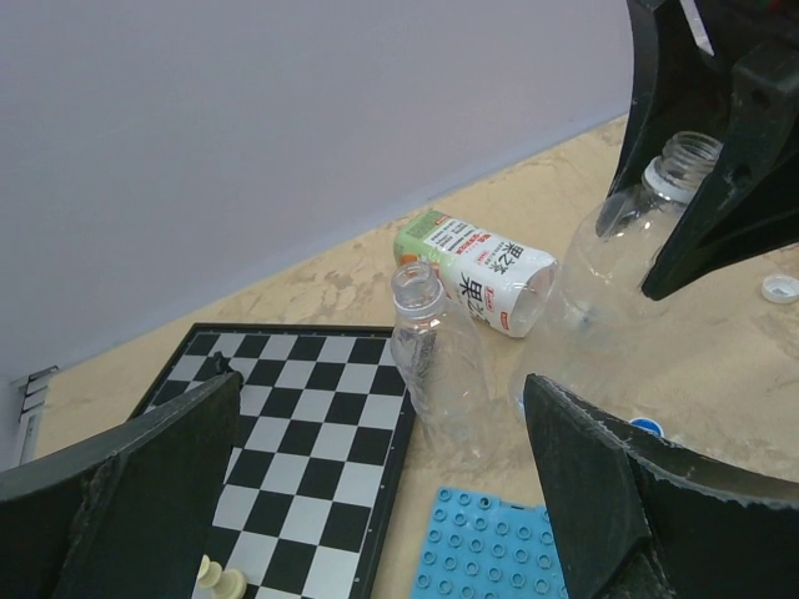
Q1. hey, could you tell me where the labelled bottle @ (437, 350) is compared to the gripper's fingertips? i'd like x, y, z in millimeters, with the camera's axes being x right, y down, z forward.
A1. 27, 4, 152

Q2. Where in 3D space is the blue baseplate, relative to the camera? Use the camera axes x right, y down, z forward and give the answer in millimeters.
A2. 59, 176, 347

